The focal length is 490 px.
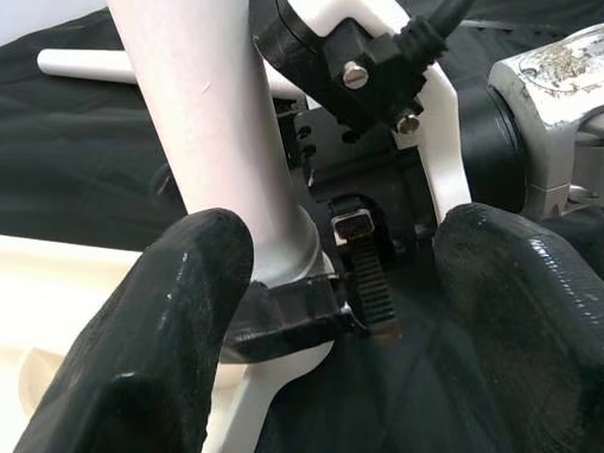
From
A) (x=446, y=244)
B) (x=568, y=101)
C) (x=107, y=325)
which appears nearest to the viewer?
(x=107, y=325)

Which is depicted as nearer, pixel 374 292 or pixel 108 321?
pixel 108 321

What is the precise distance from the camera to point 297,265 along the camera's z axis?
164 millimetres

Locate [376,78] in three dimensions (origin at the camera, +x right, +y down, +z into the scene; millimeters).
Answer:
(17, -34, 108)

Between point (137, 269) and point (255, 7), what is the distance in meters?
0.082

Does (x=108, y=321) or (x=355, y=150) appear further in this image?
(x=355, y=150)

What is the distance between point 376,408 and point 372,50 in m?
0.123

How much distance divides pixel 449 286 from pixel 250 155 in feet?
0.236

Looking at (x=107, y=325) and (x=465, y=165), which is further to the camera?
(x=465, y=165)

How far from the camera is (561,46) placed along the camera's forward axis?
0.473 feet

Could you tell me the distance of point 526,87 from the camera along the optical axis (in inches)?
5.48

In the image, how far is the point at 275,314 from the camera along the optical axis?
13.4 centimetres

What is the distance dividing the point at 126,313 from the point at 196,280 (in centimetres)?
1.2

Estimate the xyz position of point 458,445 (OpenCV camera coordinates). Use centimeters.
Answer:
(5.1, 7.1, 15.7)

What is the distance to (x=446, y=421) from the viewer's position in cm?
16.3

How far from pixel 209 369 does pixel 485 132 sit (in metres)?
0.113

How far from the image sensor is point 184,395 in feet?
0.212

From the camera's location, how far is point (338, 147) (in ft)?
0.465

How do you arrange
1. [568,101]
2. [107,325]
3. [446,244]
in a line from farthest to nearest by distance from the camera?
[568,101] > [446,244] > [107,325]

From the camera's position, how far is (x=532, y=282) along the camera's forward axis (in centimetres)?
6.7

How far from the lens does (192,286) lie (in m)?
0.071

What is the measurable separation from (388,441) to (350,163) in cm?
9.5

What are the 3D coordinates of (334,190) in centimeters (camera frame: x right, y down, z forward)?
(1.0, -1.1, 14.2)
